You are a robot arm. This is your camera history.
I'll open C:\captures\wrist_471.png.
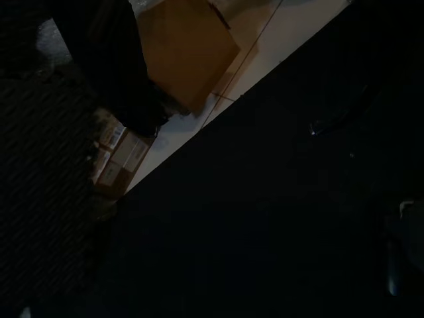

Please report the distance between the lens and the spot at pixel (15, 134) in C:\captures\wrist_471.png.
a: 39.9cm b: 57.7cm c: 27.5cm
b
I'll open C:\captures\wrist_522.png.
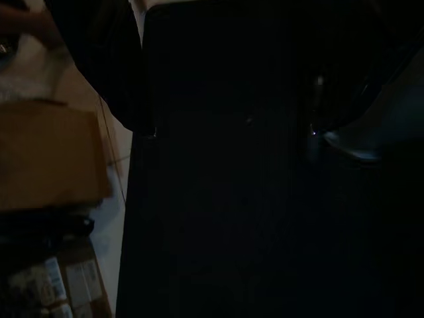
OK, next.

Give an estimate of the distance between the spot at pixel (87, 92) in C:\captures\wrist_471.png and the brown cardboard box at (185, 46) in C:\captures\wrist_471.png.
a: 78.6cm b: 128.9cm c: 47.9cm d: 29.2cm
d
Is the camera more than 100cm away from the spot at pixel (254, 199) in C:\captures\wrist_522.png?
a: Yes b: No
b
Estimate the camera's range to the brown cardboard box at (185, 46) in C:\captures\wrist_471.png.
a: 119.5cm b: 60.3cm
b
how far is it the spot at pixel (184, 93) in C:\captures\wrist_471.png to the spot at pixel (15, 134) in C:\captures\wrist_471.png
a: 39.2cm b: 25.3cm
a
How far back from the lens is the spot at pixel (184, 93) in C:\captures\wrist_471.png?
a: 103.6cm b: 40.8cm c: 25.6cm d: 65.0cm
d
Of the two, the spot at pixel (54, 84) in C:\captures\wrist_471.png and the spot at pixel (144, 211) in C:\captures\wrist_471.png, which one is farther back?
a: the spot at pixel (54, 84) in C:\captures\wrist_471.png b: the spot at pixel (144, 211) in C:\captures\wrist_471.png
b
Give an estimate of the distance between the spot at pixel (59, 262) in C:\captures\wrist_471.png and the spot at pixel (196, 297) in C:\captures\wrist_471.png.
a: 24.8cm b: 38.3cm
b
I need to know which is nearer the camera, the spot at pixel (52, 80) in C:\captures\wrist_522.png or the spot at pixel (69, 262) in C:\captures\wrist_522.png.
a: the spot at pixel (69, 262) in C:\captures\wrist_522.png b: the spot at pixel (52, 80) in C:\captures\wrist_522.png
a
